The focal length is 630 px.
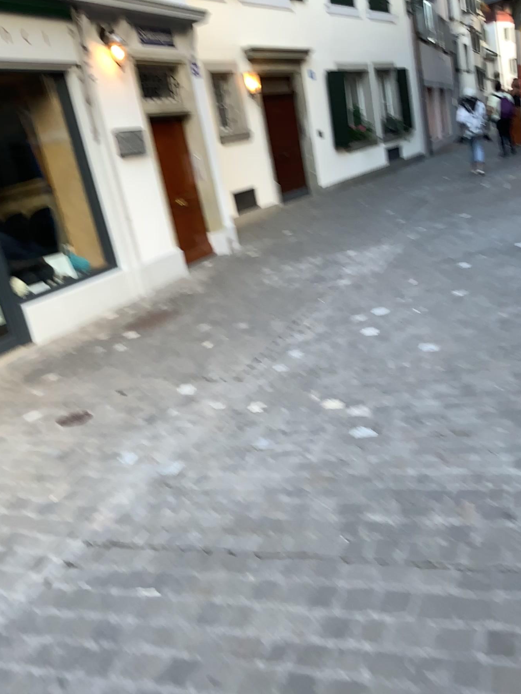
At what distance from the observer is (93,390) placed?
4373 mm

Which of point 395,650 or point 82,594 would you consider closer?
point 395,650

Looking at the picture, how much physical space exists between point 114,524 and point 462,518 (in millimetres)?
1391

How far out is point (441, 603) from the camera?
1.72 metres

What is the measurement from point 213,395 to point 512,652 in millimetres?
2506

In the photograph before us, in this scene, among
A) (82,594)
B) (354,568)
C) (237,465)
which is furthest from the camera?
(237,465)

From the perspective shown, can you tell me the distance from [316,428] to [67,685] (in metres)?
1.60

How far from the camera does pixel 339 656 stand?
1.63 meters

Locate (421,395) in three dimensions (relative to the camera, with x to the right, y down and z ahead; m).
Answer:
(0.80, 0.24, 3.09)

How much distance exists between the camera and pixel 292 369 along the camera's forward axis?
3.94 metres

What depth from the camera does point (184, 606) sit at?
1987 mm

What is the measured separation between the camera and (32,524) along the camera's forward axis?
9.01 feet

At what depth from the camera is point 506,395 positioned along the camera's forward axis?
112 inches

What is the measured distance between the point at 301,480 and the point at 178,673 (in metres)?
1.00

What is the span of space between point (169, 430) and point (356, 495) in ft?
4.51

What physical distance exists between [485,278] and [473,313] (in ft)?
2.64

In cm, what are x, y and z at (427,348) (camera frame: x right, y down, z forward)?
(99, 1, 370)

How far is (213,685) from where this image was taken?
1640mm

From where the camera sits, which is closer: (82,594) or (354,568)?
(354,568)

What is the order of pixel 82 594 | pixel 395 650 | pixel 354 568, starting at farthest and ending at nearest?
pixel 82 594 → pixel 354 568 → pixel 395 650

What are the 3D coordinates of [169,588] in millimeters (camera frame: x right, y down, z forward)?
(-302, 808, 2094)

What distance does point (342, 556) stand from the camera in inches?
79.9
